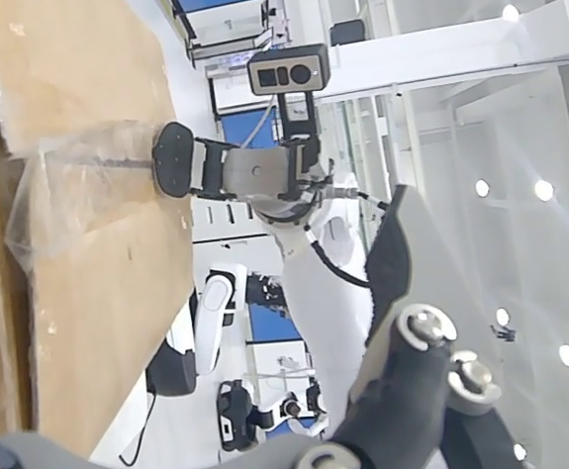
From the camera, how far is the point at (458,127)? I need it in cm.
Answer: 646 cm, roughly.
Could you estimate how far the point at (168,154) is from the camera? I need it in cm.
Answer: Roughly 36 cm.
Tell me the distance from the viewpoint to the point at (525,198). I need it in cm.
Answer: Somewhere near 592 cm.
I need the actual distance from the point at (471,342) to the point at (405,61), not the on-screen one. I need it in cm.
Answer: They're about 556 cm apart.
